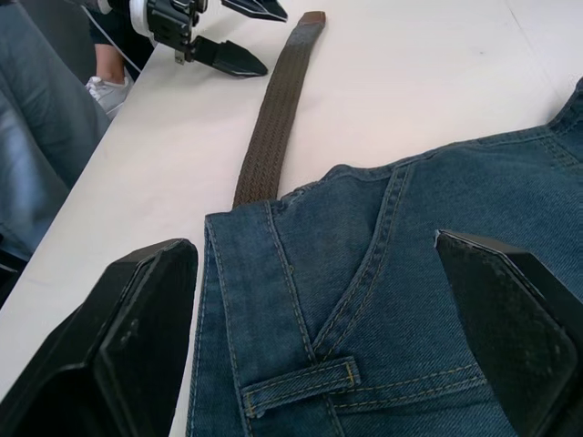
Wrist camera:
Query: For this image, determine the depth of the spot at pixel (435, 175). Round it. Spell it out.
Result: twenty-three centimetres
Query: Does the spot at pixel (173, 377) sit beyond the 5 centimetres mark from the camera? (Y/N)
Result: Y
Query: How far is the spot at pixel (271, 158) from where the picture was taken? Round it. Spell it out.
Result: twenty-six centimetres
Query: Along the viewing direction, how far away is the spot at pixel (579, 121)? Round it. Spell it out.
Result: twenty-four centimetres
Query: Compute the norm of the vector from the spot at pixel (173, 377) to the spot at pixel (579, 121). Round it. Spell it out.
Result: thirty centimetres
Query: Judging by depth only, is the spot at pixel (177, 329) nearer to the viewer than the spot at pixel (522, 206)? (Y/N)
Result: Y
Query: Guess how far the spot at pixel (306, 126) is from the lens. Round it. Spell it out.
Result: thirty centimetres
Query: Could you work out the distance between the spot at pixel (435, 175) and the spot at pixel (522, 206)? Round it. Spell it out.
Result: five centimetres
